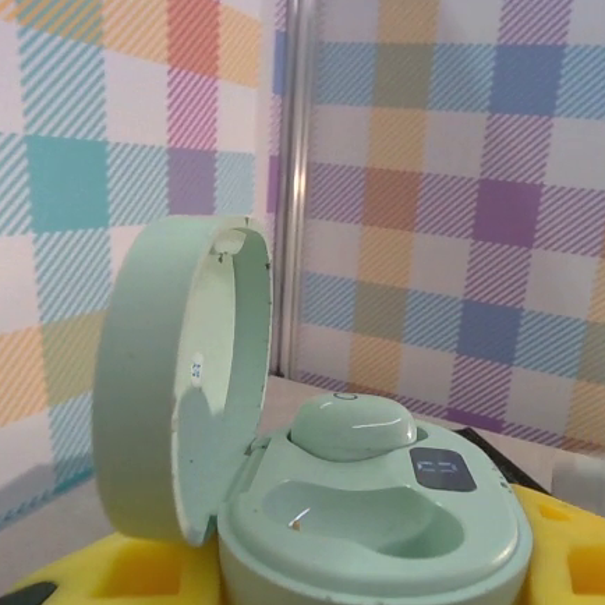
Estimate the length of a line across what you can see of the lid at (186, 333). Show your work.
Real size ~ 3.6 cm
Endpoints: (157, 538), (203, 217)
Size in pixels = sqrt((203 - 157)**2 + (538 - 217)**2) = 324 px
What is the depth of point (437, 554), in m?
0.063
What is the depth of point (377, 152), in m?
0.827
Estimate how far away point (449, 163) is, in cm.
78.9
